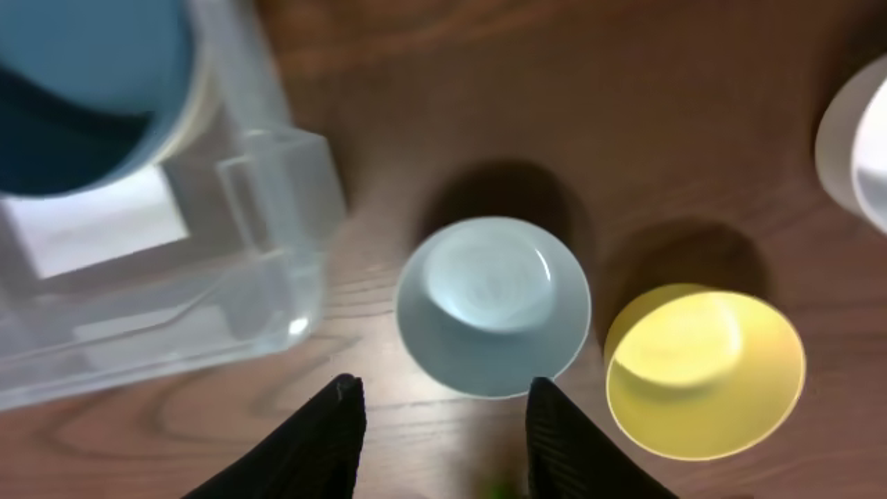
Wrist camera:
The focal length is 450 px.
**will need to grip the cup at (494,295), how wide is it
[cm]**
12.0 centimetres

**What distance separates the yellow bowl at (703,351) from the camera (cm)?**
31.8 centimetres

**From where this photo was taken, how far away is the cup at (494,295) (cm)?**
31.9 centimetres

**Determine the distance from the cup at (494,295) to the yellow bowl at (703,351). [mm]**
154 millimetres

